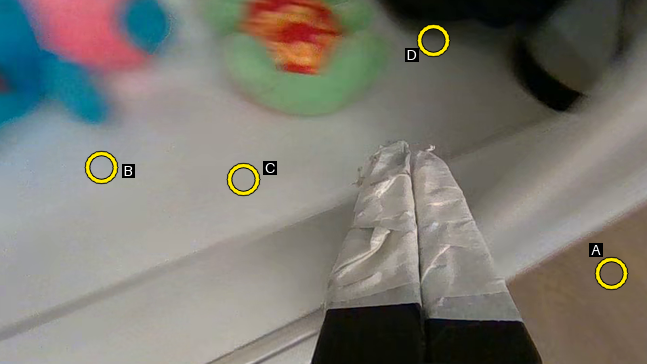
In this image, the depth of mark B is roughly 324 mm.
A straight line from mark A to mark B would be 999 mm long.
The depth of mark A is 909 mm.
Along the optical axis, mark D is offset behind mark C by 96 mm.
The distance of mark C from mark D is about 236 mm.
